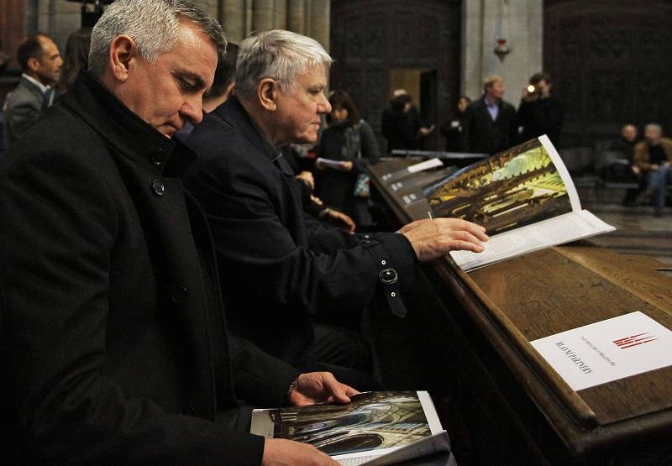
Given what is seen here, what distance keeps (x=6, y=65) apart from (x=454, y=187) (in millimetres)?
6886

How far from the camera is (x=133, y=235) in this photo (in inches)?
51.9

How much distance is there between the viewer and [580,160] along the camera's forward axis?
42.0 feet

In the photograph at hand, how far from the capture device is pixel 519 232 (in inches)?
85.8

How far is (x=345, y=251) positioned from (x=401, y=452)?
0.92 m

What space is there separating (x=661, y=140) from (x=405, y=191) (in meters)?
8.87

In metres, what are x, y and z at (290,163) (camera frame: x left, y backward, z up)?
(0.27, -4.74, 0.41)

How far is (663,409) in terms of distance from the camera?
105cm

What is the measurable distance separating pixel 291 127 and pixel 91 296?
141 cm

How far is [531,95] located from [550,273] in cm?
804

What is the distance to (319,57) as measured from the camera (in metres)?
2.47

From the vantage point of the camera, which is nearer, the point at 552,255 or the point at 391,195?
the point at 552,255

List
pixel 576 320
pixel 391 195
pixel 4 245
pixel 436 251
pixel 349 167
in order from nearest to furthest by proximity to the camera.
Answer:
pixel 4 245
pixel 576 320
pixel 436 251
pixel 391 195
pixel 349 167

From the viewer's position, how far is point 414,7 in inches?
527

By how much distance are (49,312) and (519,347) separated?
74 cm

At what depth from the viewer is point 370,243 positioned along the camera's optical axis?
86.7 inches

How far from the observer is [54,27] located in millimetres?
11234

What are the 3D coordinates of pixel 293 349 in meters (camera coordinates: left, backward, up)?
(0.12, -2.24, -0.32)

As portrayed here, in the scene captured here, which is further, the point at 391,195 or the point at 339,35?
the point at 339,35

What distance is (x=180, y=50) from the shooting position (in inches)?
59.2

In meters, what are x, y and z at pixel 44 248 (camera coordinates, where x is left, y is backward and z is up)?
(0.41, -1.14, -0.02)

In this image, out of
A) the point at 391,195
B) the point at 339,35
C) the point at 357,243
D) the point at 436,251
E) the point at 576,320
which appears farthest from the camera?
the point at 339,35

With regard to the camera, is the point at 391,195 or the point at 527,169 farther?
the point at 391,195
